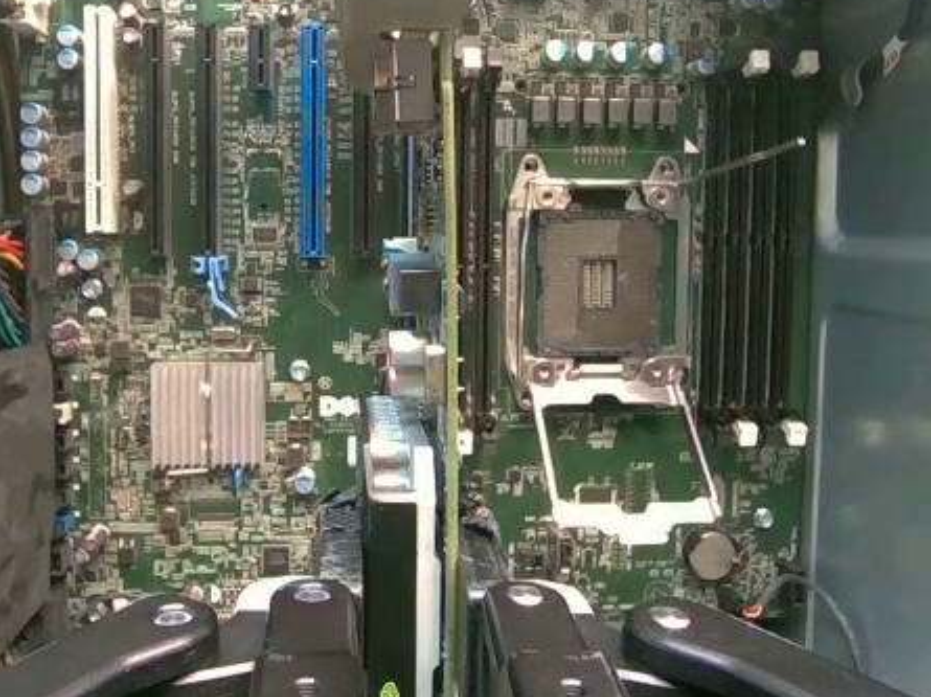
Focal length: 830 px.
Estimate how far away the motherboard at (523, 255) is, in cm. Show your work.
Actual size ≈ 30.6 cm
Endpoints: (52, 284), (806, 239)
Size in pixels = √((806 − 52)² + (284 − 239)²) = 755 px
Distance from the camera = focal length × actual size ÷ size in pixels = 830 × 30.6 ÷ 755 = 33.6 cm
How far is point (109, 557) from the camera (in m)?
0.333
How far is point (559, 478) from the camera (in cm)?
34.1
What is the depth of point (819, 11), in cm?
33.2
